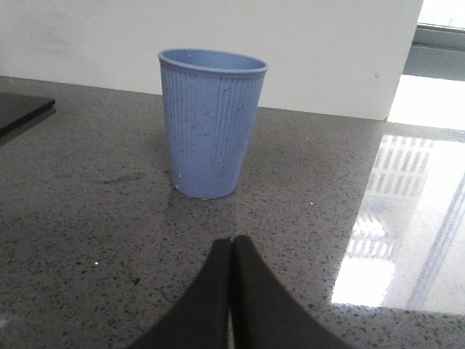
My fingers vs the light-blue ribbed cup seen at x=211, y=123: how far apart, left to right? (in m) 0.016 meters left to line up with the light-blue ribbed cup seen at x=211, y=123.
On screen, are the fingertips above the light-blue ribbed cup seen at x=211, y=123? No.
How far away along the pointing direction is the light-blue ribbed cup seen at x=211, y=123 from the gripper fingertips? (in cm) 14.7 centimeters ahead.
